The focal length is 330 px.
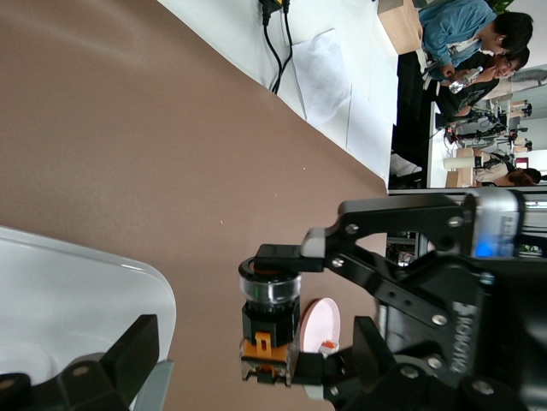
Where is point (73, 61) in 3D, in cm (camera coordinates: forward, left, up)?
(38.7, 23.9, 17.4)

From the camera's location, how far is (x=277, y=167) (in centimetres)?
70.5

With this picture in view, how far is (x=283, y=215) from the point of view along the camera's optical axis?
0.725 meters

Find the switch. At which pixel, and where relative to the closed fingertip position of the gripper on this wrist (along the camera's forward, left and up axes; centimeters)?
(269, 317), offset (3.0, -0.6, -0.1)

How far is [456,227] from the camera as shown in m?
0.178

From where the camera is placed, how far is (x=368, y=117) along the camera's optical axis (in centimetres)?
110.3

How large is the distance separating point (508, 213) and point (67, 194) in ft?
1.401

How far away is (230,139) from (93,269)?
0.372 metres

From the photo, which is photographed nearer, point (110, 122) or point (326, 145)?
point (110, 122)

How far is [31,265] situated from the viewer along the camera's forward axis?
23.6 centimetres

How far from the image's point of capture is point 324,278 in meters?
0.876

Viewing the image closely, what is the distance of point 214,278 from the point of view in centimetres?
56.8

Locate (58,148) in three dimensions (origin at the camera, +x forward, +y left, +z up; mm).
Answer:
(378, 251, 70)

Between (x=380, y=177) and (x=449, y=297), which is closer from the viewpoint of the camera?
(x=449, y=297)

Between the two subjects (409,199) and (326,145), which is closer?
(409,199)

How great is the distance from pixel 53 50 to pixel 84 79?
0.040 m

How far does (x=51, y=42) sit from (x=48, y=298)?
0.295 meters

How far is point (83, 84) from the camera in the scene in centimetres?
39.7
